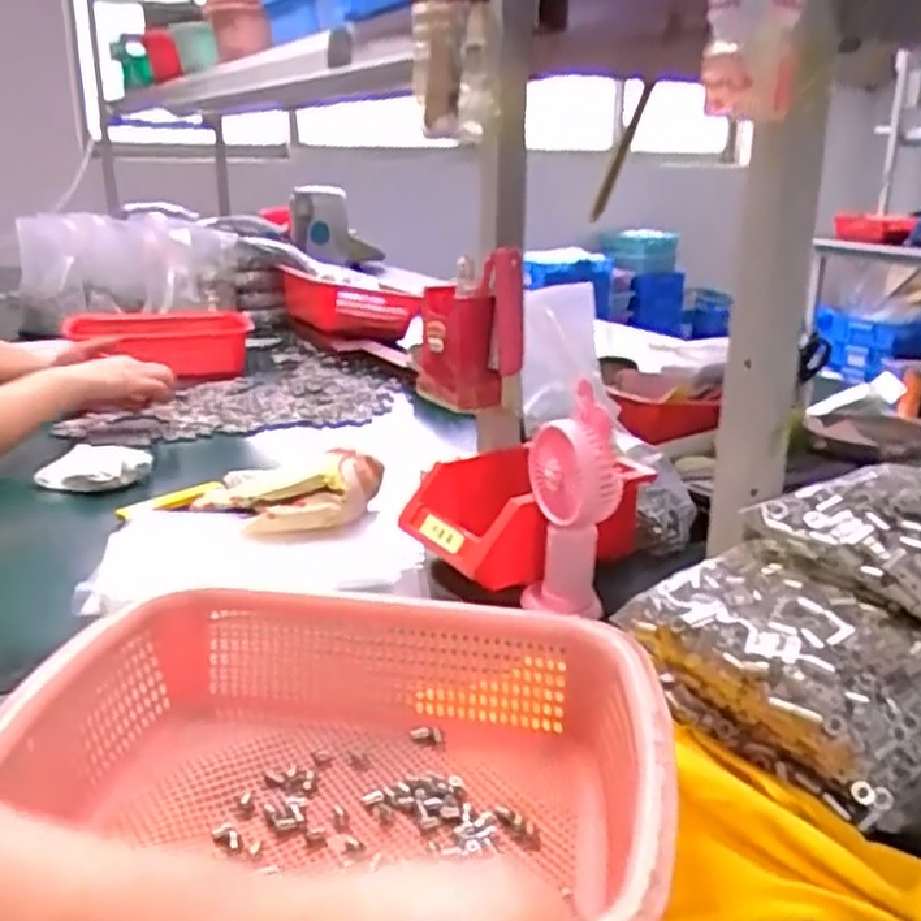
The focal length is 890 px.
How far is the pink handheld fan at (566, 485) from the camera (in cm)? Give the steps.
Edge pixels: (580, 380), (567, 615)
Physical span ≈ 17.2 cm
Span in pixels = √((580 - 567)² + (615 - 380)²) = 235 px
Distance from the camera = focal length × physical span / span in pixels = 890 × 17.2 / 235 = 65.1 cm
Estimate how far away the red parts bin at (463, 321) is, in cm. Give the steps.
Edge pixels: (494, 251), (494, 407)
Physical span ≈ 13.4 cm
Span in pixels = 407 - 251 = 156 px
Distance from the camera = focal length × physical span / span in pixels = 890 × 13.4 / 156 = 76.4 cm
